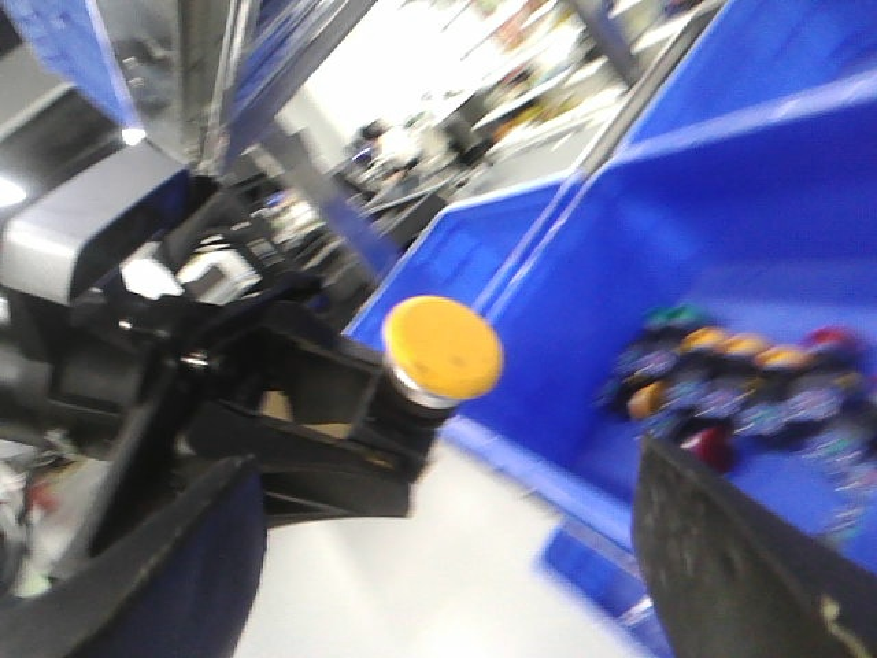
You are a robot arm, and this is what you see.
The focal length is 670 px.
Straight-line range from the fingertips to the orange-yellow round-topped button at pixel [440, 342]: 9 cm.
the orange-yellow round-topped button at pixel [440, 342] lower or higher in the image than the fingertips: Higher.
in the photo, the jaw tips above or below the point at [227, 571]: Above.
